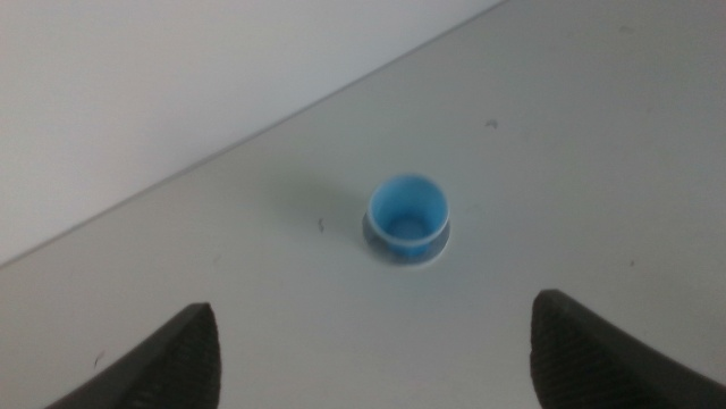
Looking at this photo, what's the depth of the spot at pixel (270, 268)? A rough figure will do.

21 inches

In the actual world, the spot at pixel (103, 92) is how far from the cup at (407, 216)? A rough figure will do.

12 inches

